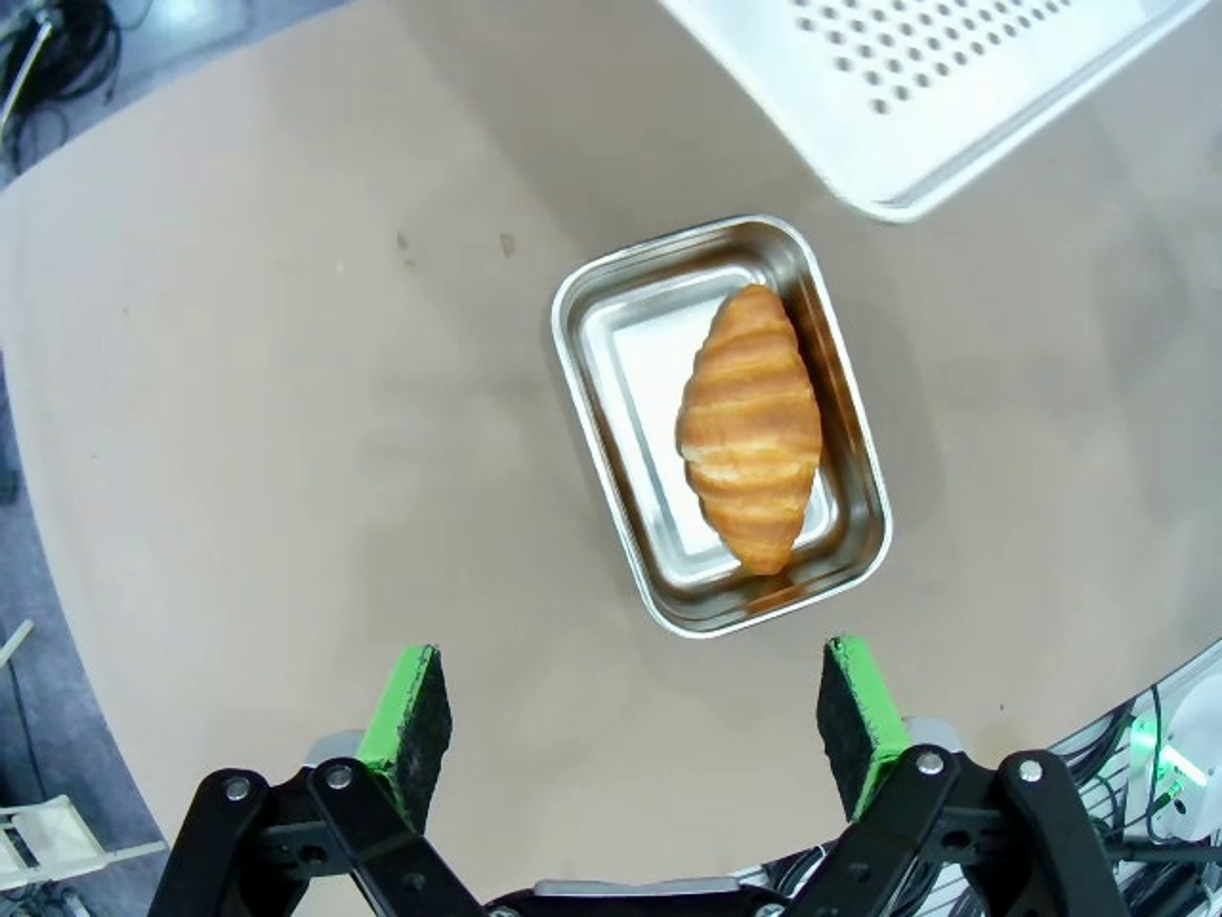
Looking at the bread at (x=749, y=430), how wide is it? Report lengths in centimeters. I'd say 6.9 centimeters.
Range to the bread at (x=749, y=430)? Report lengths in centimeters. 32.2 centimeters or so.
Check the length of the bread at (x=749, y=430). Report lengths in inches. Best guess, 5.1 inches.
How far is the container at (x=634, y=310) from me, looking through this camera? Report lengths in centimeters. It's about 35.6 centimeters away.
